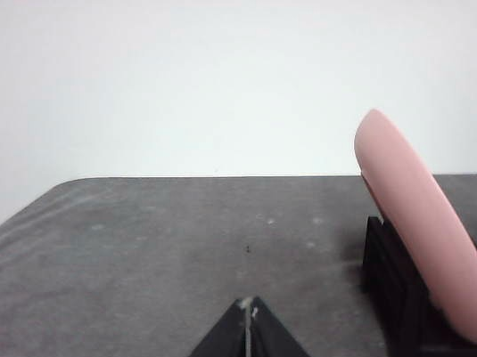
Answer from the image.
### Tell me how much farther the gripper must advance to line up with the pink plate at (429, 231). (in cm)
11.1 cm

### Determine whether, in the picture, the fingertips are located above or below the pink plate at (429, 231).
below

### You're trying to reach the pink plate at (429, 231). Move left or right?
right

